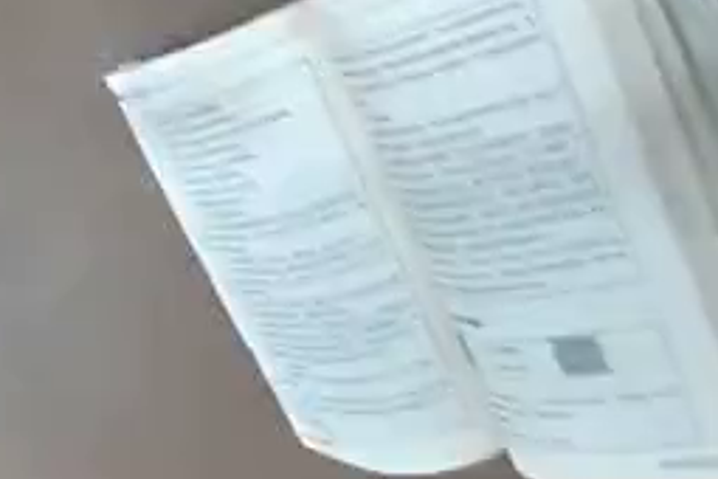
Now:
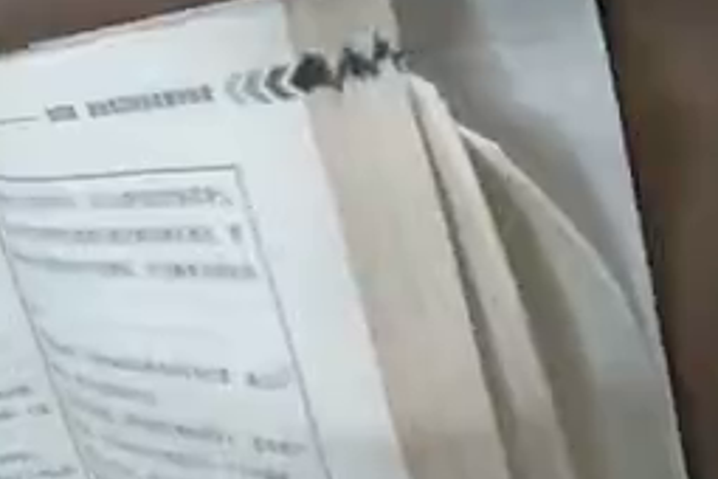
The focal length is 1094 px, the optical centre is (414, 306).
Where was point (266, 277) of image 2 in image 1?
[547, 39]
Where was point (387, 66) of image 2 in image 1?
out of view
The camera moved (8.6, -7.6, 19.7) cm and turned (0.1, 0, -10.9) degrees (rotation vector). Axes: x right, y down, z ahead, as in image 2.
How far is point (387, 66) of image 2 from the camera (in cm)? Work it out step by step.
Match in image 1: out of view, so can't triangulate
Depth: about 16.2 cm
